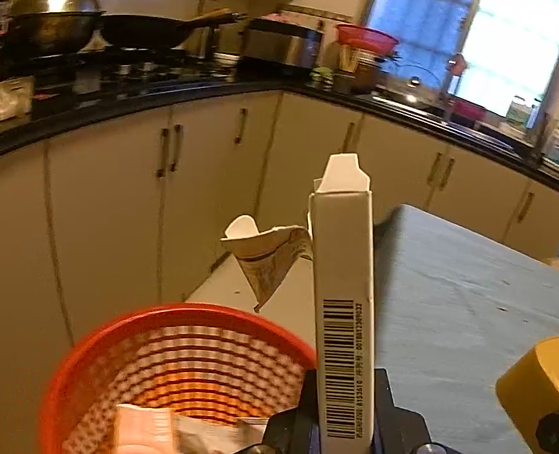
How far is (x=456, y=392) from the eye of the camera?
263mm

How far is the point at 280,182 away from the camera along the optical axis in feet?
5.591

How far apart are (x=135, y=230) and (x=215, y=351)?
2.327 ft

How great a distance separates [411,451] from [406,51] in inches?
86.91

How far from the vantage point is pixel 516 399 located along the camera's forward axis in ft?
0.443

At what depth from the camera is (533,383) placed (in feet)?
0.426

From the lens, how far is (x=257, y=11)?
196.3cm

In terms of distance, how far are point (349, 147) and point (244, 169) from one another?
1.441 ft

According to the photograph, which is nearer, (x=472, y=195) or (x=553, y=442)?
(x=553, y=442)

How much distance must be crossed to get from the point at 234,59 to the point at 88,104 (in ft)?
3.533

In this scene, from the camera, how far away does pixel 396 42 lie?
1.677 metres

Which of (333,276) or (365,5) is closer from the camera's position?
(333,276)

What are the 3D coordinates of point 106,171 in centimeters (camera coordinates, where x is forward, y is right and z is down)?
(74.3, -37.1, -12.8)

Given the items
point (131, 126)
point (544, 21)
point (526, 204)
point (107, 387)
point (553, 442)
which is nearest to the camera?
point (553, 442)

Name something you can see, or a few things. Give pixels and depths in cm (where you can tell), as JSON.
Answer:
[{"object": "red mesh basket", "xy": [165, 359]}, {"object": "table", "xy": [472, 304], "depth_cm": 39.1}, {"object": "black countertop", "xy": [115, 110], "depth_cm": 69.4}, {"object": "black pan", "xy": [147, 31], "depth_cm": 92.5}, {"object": "thin white carton", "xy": [343, 341], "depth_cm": 7.9}, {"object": "lidded steel wok", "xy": [54, 18]}]

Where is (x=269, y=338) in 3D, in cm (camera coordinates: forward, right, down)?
(28.7, -0.9, 8.7)

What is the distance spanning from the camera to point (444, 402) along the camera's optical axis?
0.823 feet

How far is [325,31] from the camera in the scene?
1882mm
